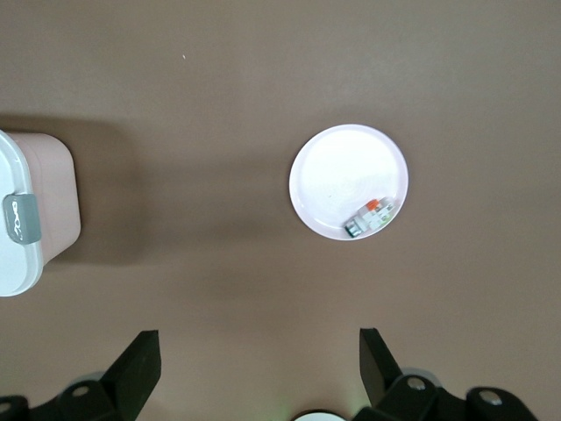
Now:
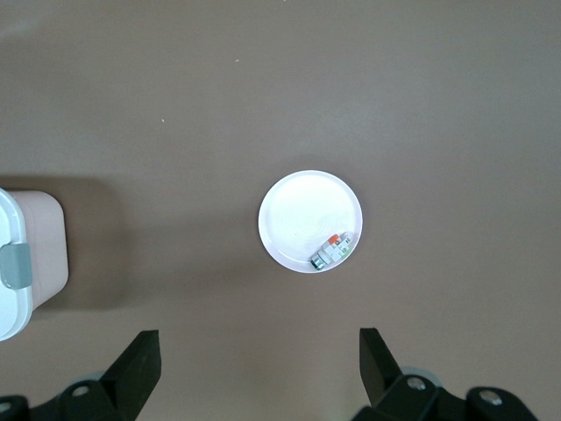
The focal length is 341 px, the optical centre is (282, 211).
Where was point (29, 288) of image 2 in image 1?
[38, 243]
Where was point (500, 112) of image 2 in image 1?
out of view
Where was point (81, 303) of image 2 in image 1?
[95, 257]
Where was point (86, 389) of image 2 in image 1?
on the gripper
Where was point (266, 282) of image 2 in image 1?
[294, 247]
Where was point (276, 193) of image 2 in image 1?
[312, 148]
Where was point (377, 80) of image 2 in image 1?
[444, 15]
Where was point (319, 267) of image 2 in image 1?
[354, 235]
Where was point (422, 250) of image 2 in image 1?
[470, 222]
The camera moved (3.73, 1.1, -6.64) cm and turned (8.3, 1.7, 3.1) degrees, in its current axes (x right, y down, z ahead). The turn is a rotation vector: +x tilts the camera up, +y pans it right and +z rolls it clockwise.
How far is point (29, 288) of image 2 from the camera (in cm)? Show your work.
Match in image 1: (38, 243)
Lens distortion: small
Without the rotation = (38, 243) rotated by (-8.3, -1.7, -3.1) degrees = (19, 309)
Parallax in y = 309 - 288 = 21 px
Pixels from centre = 309 - 211 = 98 px
Depth = (focal length * move down - pixels from centre * move ahead) / parallax = (341 * 1.1 - 98 * (-6.64)) / 21 = (375.1 - (-650.72)) / 21 = 1025.82 / 21 = 48.8 cm
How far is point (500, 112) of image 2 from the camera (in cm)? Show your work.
Match in image 1: out of view, so can't triangulate
Depth: about 58.4 cm
